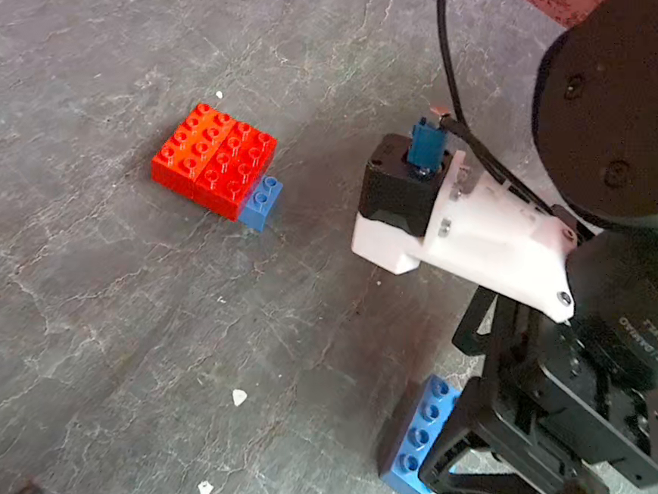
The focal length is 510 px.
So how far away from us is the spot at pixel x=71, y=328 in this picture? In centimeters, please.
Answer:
29.4 centimeters
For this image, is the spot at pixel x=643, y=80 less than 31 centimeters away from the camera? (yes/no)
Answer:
Yes
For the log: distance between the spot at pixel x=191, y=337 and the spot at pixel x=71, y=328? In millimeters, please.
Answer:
69 millimeters
